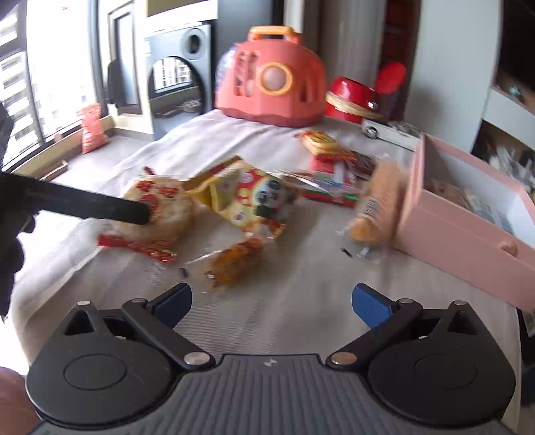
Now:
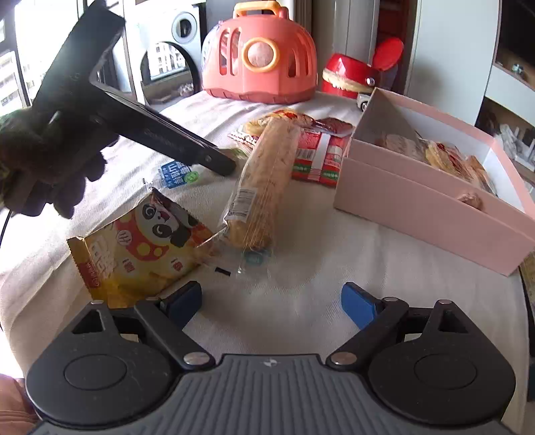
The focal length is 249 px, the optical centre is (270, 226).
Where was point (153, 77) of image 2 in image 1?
[157, 90]
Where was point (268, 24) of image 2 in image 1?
[283, 50]
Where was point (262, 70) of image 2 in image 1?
[276, 93]
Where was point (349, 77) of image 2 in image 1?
[353, 100]
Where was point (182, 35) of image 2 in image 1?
[192, 51]
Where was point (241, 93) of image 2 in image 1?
[255, 114]
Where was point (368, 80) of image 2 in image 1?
[370, 104]
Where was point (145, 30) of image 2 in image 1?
[154, 43]
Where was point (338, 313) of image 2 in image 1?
[352, 318]
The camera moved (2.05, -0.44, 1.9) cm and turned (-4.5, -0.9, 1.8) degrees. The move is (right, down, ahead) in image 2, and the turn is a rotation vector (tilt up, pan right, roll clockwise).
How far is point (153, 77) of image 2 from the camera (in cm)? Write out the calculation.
In image 1: (157, 90)
Lens distortion: too large to triangulate
Depth ≈ 126.4 cm
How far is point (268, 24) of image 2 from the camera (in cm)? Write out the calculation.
In image 1: (283, 50)
Lens distortion: too large to triangulate
Depth ≈ 28.8 cm
